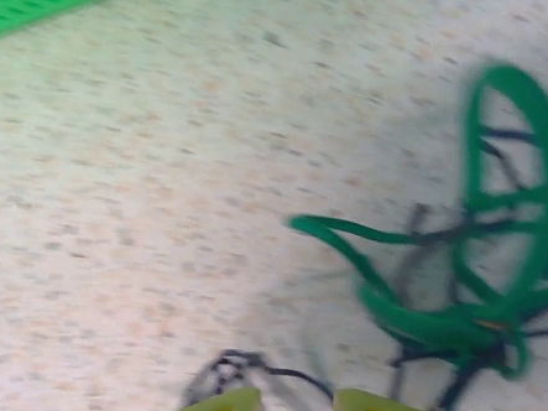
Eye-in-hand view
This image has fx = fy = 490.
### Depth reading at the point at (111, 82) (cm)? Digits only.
18.6

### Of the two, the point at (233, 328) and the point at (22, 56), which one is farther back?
point at (22, 56)

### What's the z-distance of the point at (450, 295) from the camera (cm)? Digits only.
13.9

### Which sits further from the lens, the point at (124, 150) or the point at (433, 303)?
point at (124, 150)

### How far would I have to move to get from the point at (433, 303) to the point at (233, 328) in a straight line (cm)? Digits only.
6.4

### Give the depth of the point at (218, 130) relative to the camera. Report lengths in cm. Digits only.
16.9

